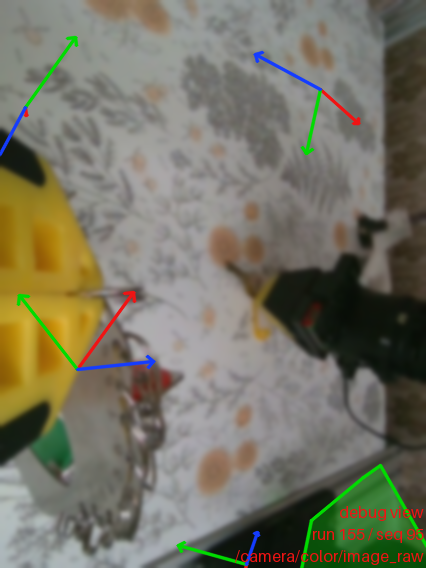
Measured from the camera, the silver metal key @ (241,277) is 34 centimeters away.
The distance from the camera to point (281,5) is 40 centimeters.
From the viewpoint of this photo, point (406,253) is 58 centimeters away.
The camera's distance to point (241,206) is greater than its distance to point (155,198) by 6 centimeters.
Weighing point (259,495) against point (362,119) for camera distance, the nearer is point (259,495).
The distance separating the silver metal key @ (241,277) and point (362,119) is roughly 37 centimeters.
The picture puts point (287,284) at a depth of 30 centimeters.
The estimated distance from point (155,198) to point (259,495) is 30 centimeters.
